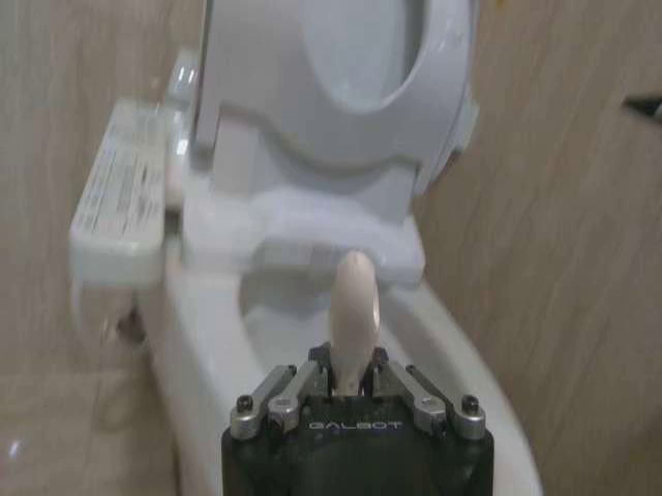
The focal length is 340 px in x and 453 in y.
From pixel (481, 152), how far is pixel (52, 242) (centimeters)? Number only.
96.7
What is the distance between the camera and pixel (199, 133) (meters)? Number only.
0.413
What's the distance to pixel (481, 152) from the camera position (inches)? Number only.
33.7
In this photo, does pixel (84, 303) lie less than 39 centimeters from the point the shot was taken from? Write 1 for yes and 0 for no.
0
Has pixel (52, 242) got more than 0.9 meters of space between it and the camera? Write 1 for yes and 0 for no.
0
